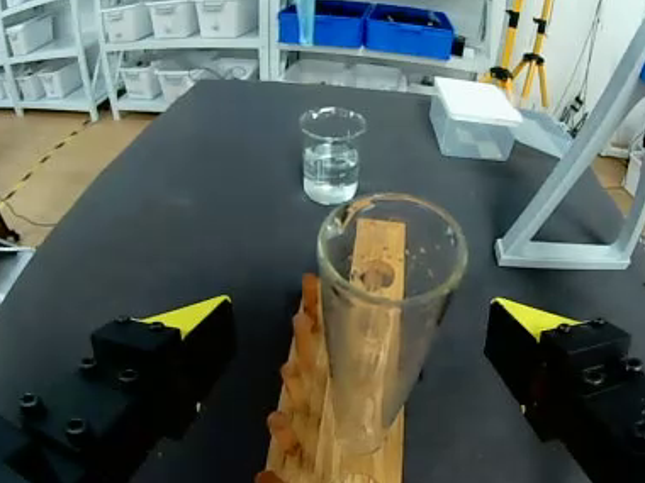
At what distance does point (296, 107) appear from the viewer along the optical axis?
536 millimetres

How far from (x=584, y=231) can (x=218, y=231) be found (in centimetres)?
40.2

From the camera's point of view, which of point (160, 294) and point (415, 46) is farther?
point (415, 46)

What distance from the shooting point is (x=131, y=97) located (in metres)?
2.050

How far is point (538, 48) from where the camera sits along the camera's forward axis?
4.599 ft

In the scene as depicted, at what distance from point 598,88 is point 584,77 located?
7.30 inches

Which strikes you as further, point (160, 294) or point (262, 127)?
point (262, 127)

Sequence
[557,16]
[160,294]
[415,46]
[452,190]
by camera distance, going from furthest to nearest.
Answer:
[557,16], [415,46], [452,190], [160,294]

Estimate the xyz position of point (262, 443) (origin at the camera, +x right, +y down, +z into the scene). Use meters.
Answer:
(-0.042, 0.133, 0.206)

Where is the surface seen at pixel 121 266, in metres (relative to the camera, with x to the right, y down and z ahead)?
(-0.192, 0.032, 0.304)

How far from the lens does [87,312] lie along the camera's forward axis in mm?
264

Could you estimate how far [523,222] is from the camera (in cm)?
28.1

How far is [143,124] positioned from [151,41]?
0.560 m

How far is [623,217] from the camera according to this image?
346 mm

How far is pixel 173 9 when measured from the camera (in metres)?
1.514

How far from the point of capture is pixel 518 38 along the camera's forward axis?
5.596 feet

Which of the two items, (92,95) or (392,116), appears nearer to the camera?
(392,116)

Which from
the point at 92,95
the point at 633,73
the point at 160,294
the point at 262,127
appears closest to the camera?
the point at 633,73

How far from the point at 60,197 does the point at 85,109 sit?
3.140ft

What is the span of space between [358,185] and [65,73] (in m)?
2.893

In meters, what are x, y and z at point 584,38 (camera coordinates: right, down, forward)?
(1.716, -1.273, 1.593)

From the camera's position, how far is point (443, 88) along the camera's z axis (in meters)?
0.444

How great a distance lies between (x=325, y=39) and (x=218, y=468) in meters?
1.687
